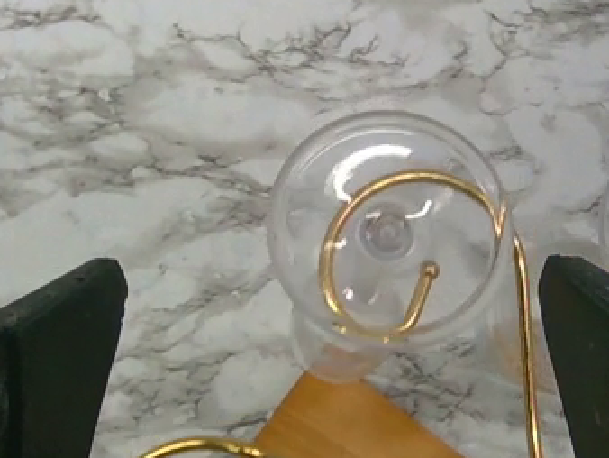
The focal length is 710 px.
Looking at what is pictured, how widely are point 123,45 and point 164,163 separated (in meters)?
0.110

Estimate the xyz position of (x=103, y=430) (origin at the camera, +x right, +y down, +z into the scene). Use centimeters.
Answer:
(-13.7, 13.7, 50.7)

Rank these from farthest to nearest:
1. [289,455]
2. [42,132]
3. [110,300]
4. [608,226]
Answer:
[42,132] > [289,455] > [608,226] > [110,300]

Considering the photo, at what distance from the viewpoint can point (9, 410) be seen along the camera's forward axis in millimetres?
105

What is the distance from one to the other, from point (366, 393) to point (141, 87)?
298 mm

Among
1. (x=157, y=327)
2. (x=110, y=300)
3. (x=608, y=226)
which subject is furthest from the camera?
(x=157, y=327)

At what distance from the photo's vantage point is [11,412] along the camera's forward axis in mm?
105

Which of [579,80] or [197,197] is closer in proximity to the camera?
[197,197]

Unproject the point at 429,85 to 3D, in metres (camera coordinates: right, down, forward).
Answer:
(0.106, -0.122, 0.590)

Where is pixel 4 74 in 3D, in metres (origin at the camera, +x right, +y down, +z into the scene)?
(-0.237, -0.123, 0.575)

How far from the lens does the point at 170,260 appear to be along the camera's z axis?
21.28 inches

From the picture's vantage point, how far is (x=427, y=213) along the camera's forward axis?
0.207 meters

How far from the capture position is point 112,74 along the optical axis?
579 mm

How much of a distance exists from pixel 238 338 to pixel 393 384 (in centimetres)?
11.8

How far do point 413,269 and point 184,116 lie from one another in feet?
1.321

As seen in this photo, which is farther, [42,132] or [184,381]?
[42,132]

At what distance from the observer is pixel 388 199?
20.9 centimetres

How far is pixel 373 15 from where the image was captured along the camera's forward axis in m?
0.606

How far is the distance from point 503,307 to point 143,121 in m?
0.317

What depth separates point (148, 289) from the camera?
53.4cm

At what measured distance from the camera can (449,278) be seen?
20.2cm

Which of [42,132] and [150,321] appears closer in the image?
[150,321]

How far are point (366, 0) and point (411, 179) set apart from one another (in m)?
0.445
